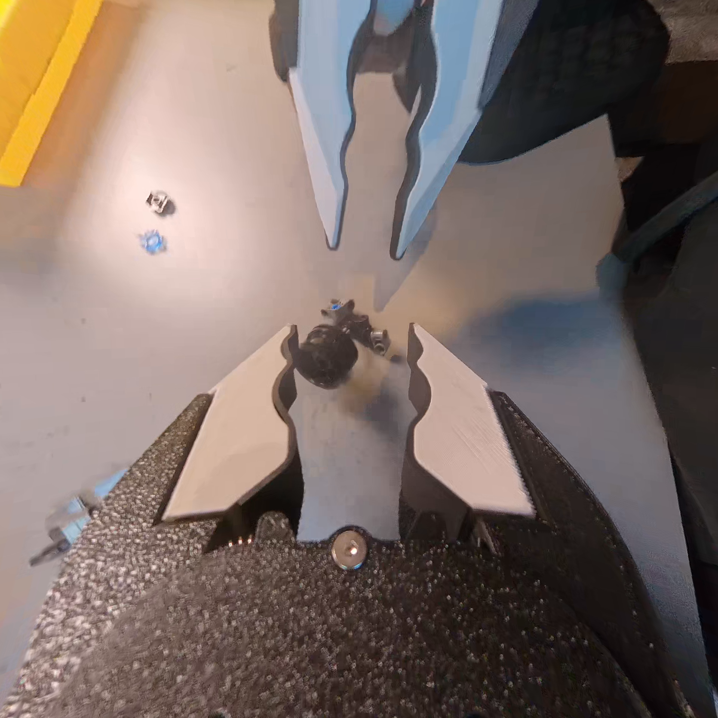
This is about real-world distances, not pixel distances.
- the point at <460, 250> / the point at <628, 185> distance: 0.131 m
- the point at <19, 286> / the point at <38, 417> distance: 0.095 m
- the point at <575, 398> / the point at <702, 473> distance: 0.059 m
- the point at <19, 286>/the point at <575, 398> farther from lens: the point at <19, 286>
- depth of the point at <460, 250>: 0.200 m
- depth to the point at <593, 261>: 0.194 m
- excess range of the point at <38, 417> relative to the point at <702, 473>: 0.044 m
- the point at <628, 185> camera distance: 0.210 m
